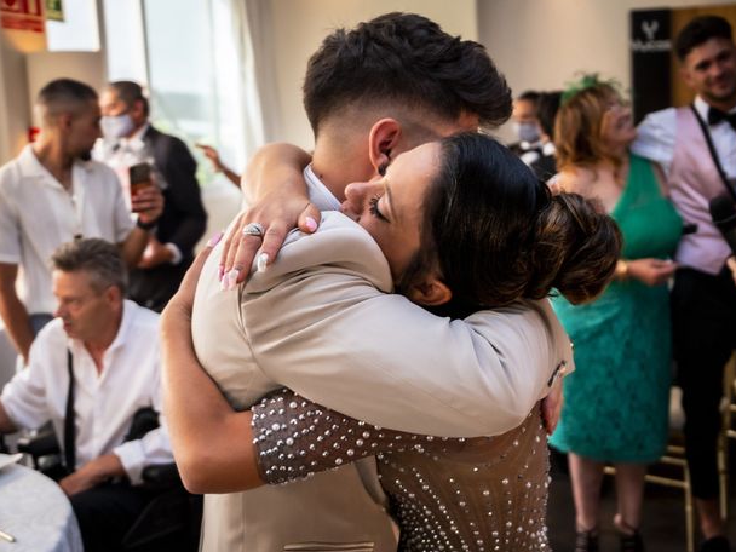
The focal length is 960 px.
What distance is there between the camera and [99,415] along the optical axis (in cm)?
276

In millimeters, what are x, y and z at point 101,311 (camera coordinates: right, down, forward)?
(-772, 103, 2773)

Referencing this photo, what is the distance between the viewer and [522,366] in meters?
0.99

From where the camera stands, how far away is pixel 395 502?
1.12 metres

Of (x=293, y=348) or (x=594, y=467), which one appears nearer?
(x=293, y=348)

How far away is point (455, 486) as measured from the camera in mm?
1059

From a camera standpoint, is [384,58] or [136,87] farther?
[136,87]

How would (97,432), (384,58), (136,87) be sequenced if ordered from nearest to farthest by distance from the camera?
(384,58)
(97,432)
(136,87)

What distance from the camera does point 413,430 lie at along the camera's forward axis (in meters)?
0.98

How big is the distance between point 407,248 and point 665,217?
230 centimetres

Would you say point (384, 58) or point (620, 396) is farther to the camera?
point (620, 396)

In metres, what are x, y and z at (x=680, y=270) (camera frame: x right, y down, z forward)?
(1.04, -0.02, 3.21)

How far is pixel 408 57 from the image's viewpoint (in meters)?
1.15

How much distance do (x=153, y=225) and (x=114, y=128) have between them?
0.91 meters

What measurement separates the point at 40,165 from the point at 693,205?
8.00 feet

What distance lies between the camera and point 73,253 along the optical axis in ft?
9.39

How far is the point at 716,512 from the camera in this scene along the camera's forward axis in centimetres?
332

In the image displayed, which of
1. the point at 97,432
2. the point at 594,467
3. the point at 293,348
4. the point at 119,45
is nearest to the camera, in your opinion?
the point at 293,348

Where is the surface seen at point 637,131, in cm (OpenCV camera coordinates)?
(91, -49, 326)

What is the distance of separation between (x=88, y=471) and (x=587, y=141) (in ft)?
6.15

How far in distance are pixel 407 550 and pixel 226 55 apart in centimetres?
769

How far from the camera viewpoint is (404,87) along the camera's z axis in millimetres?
1154

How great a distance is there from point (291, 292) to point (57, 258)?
2.09 m
